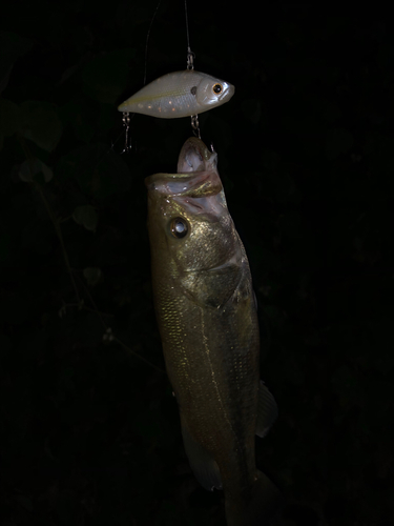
**How far off is the fishing lure from whoever took this picture? Roughly is fine.**
33 centimeters

**What's the fishing lure's width? Roughly is fine.**
3 centimeters

**Can you estimate how long the fishing lure is? Roughly is fine.**
7 centimeters

